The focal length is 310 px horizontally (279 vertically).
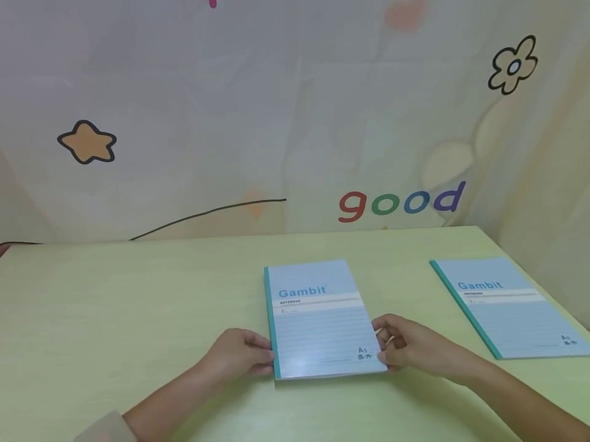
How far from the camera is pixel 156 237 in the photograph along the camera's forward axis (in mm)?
636

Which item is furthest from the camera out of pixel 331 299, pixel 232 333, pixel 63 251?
pixel 63 251

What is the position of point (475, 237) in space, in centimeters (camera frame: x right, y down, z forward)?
(37.2, 4.0, 70.1)

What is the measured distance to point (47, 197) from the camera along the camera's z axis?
538mm

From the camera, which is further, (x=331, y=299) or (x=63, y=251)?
(x=63, y=251)

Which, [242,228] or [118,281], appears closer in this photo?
[118,281]

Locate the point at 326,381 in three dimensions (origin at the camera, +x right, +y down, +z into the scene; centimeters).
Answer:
(4.1, 23.7, 42.4)

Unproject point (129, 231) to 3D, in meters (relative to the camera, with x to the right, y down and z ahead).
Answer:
(-0.342, 0.025, 0.620)

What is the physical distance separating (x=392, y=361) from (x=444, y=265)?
284mm

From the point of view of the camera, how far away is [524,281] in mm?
606

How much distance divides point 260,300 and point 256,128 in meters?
0.336

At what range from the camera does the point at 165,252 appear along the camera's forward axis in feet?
2.000

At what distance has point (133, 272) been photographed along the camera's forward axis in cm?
56.3

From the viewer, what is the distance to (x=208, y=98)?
0.495 m

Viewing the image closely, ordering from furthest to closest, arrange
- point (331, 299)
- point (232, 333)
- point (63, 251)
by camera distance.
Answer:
point (63, 251) > point (331, 299) > point (232, 333)

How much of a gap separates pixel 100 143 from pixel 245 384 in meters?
0.461

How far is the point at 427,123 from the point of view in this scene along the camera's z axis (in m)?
0.592

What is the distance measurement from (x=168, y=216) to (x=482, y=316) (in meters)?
0.583

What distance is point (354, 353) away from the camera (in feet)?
1.410

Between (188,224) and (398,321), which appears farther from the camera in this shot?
(188,224)

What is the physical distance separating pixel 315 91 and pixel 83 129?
0.380 metres

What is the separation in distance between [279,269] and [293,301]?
7.6cm

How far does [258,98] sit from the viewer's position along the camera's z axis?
1.680 ft
